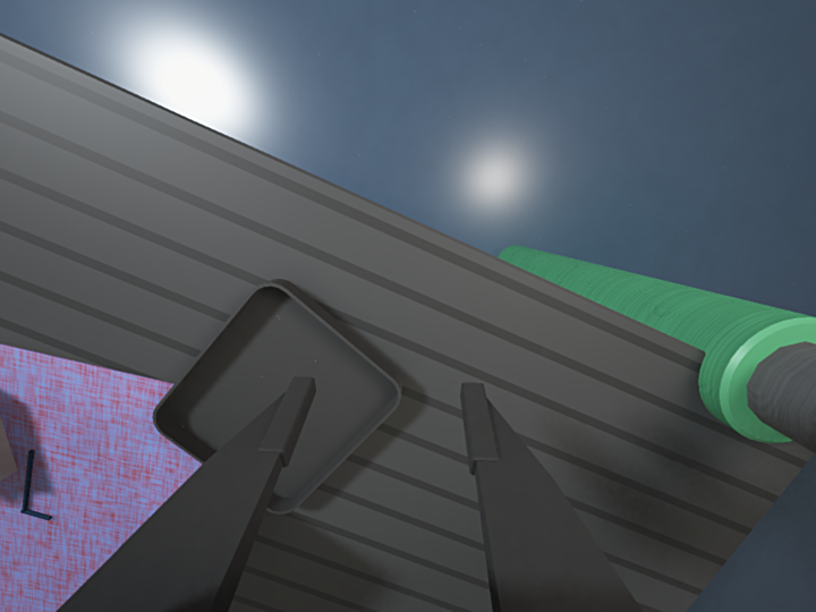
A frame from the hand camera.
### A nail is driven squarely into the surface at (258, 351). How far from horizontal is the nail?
Roughly 90°.

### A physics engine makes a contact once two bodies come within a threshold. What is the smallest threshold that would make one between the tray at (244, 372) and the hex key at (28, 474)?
Roughly 0.113 m.

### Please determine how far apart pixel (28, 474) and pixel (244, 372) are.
Roughly 0.196 m.

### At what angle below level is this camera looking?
Roughly 76°.

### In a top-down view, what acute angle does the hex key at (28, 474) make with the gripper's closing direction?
Roughly 72°.

